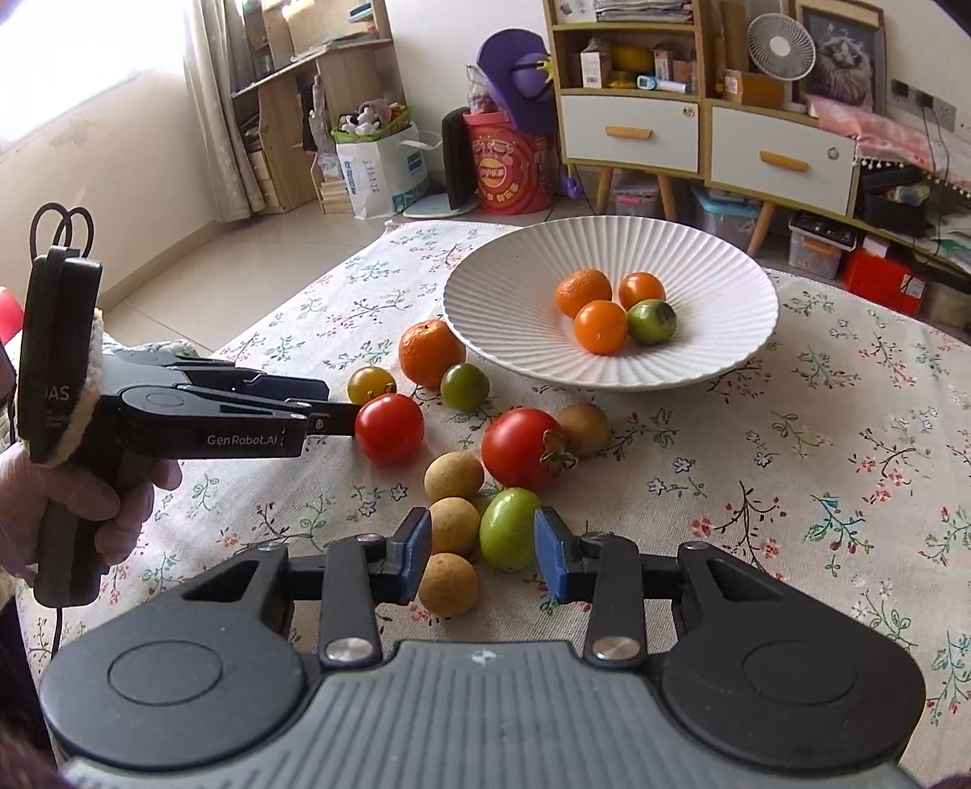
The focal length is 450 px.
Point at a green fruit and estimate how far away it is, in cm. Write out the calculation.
Pixel: (508, 528)
Endpoints: (503, 570), (514, 487)
Apparent size = sqrt((514 - 503)^2 + (570 - 487)^2) = 84 px
True size: about 3.4 cm
Distance from the camera = focal length * true size / apparent size = 450 * 3.4 / 84 = 18.2 cm
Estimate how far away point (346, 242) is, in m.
1.397
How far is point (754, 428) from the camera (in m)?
0.209
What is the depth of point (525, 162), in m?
1.193
